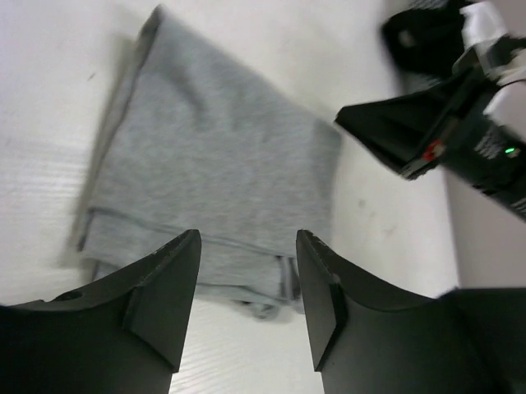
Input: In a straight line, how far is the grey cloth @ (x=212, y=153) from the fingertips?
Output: 11.1 centimetres
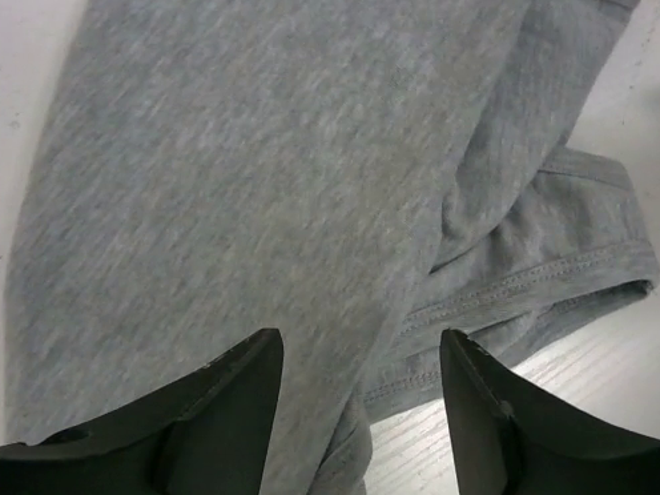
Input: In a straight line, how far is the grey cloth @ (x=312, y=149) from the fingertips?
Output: 7.0 centimetres
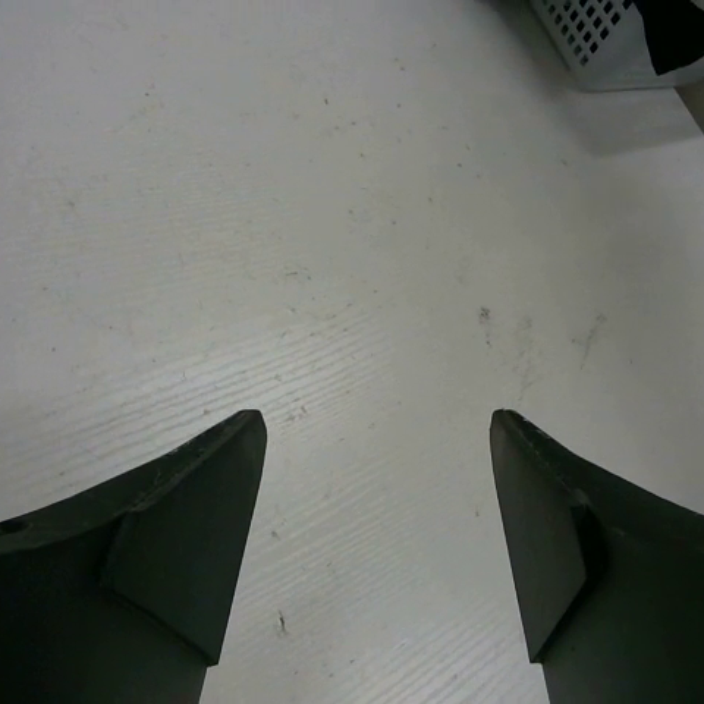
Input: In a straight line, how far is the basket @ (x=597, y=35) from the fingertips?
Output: 42.5 centimetres
